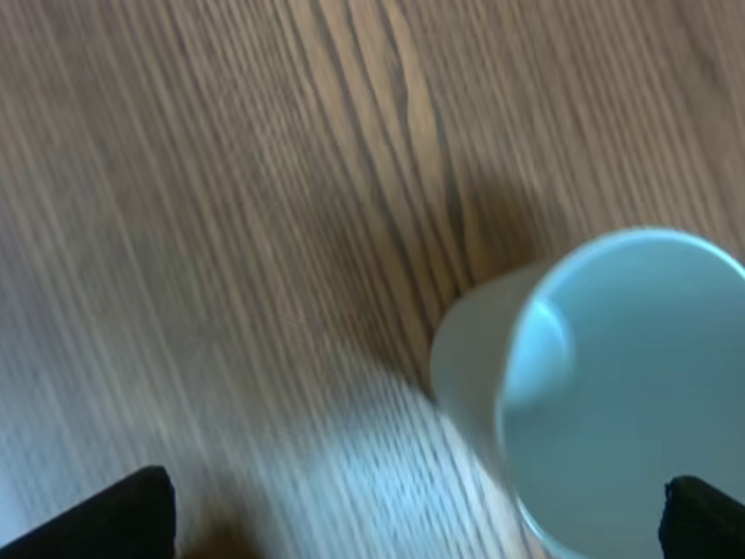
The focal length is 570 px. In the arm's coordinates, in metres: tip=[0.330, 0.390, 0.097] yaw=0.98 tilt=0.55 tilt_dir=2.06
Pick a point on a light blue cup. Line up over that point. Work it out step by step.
Light blue cup: pixel (615, 371)
Where the gripper would land: (339, 401)
Error right in the picture ≈ 0.085 m
Error up in the picture ≈ 0.011 m
Picture right, in the arm's axes = (cos(yaw), sin(yaw)) = (cos(0.98), sin(0.98)) = (0.557, 0.830)
Picture up, in the arm's axes = (-sin(yaw), cos(yaw)) = (-0.830, 0.557)
Move = error right × picture right + error up × picture up = 0.085 × (0.557, 0.830) + 0.011 × (-0.830, 0.557) = (0.038, 0.077) m
New position = tip + move = (0.330, 0.390) + (0.038, 0.077) = (0.368, 0.467) m
Length of the move = √(0.038² + 0.077²) = 0.086 m
Already lined up (within 0.02 m)? 0.086 ≥ 0.02, so no
